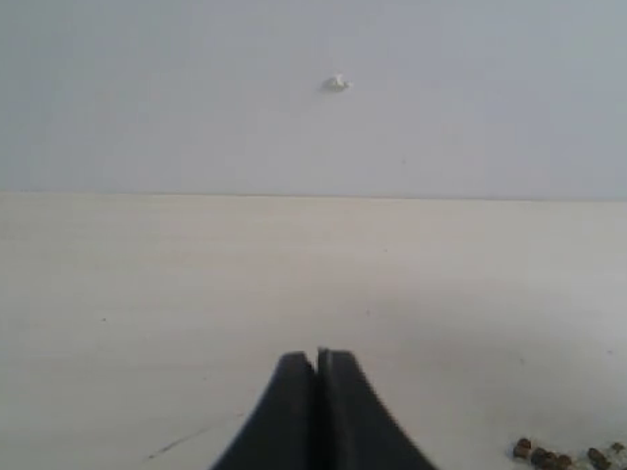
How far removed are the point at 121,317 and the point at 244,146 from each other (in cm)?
24.9

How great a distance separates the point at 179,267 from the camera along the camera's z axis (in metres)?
0.562

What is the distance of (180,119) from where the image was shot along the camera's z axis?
64.8 centimetres

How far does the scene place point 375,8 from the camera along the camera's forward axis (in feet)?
2.041

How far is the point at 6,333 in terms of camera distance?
0.460 metres

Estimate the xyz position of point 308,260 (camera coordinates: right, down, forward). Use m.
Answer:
(-0.005, 0.023, 0.593)

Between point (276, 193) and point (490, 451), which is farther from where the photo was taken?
point (276, 193)

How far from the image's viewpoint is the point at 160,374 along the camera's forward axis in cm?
43.7

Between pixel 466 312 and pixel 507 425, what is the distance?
0.130 m

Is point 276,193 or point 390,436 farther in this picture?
point 276,193

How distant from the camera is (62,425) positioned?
1.281 ft

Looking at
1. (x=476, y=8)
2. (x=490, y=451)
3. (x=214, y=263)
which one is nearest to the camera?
(x=490, y=451)

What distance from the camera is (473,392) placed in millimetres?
453

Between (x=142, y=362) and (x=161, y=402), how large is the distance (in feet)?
0.139

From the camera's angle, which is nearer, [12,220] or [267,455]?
[267,455]

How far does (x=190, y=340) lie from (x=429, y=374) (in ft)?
0.556

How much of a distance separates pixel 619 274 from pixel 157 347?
0.427 m

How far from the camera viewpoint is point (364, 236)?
647 millimetres

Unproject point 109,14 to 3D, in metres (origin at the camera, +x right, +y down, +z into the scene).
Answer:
(-0.181, -0.195, 0.589)

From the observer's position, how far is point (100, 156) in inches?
25.82

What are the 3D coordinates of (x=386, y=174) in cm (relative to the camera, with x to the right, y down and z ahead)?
(7.9, -6.6, 71.8)

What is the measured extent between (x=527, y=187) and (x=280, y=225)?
29.8cm

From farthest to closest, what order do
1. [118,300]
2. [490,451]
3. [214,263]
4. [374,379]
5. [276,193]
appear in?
[276,193] → [214,263] → [118,300] → [374,379] → [490,451]
